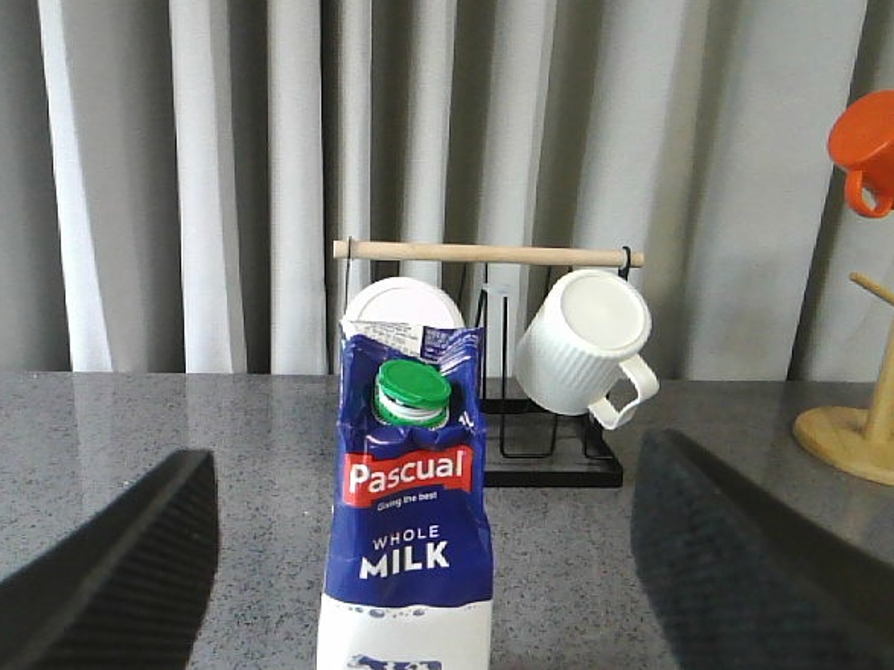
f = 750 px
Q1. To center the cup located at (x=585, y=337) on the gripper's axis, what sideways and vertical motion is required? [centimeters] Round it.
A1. Right 11 centimeters, down 14 centimeters

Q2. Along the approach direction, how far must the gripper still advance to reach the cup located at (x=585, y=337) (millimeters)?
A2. 387 millimeters

